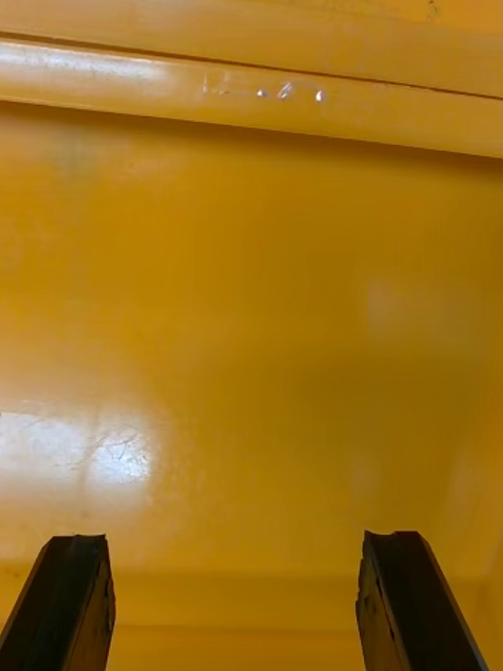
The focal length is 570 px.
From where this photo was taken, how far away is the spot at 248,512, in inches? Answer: That's 11.0 inches.
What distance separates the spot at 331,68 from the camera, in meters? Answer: I'd say 0.136 meters.
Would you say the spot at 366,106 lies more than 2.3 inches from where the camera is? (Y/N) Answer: Y
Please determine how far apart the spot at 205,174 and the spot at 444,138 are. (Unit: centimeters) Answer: Approximately 9.2 centimeters.
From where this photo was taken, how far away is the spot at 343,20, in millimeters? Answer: Approximately 132 millimeters.
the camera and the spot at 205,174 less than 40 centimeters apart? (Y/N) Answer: Y
